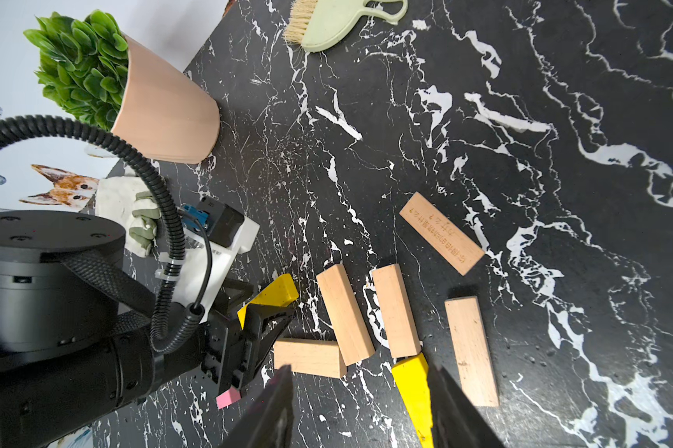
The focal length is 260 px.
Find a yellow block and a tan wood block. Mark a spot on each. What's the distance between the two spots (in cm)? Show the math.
Yellow block: at (408, 370), depth: about 22.5 cm
Tan wood block: at (450, 241), depth: about 21.9 cm
Offset in the image plane: about 11.0 cm
Depth offset = 22.5 - 21.9 = 0.6 cm
Straight-line distance = sqrt(offset in the image plane^2 + depth offset^2) = sqrt(11.0^2 + 0.6^2) = 11.0 cm
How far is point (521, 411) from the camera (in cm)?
19.8
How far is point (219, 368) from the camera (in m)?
0.216
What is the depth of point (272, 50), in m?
0.368
